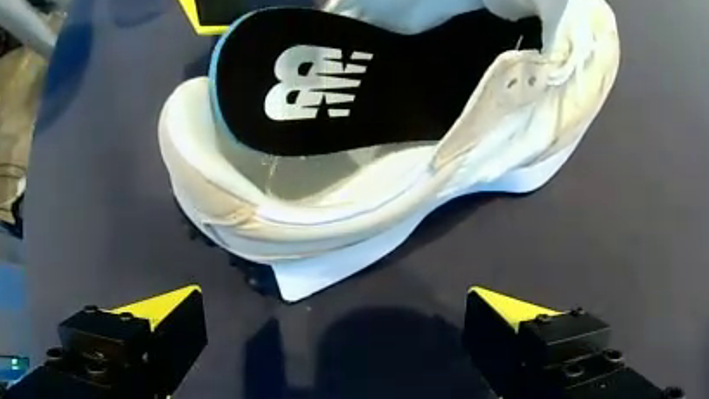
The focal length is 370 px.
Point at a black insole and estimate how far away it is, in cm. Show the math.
Location: (387, 85)
Edge pixels: (376, 26), (376, 144)
Size in the image = 144 - 26 = 118 px
True size: about 5.3 cm
Depth = focal length * true size / size in the image = 370 * 5.3 / 118 = 16.6 cm
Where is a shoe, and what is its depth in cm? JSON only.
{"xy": [314, 219], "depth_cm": 12.0}
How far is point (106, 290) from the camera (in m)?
0.203
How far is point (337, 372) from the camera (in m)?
0.174
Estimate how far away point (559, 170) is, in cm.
20.2
